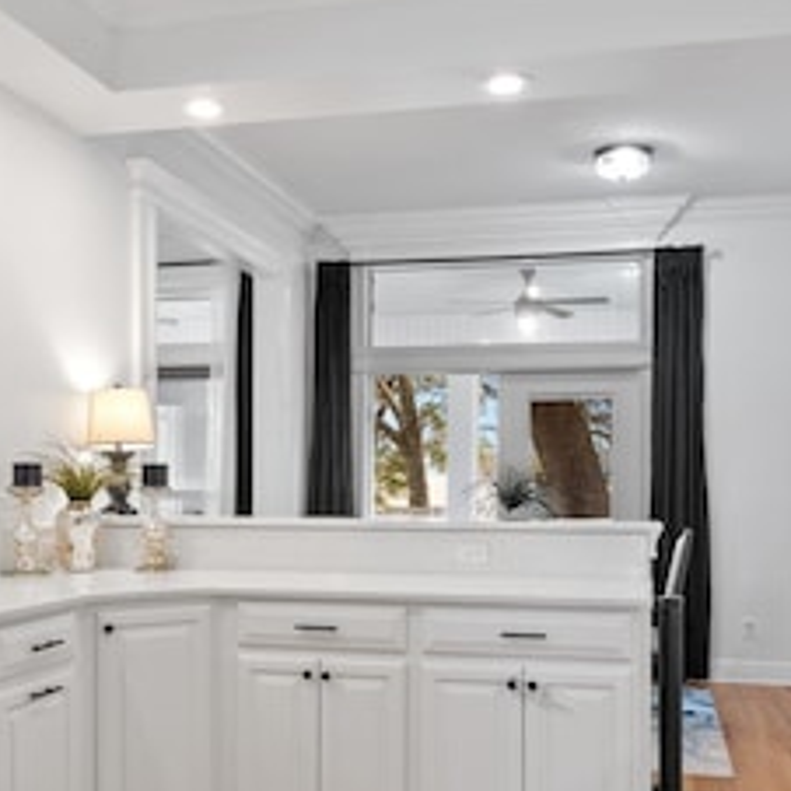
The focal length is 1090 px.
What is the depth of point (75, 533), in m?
3.96
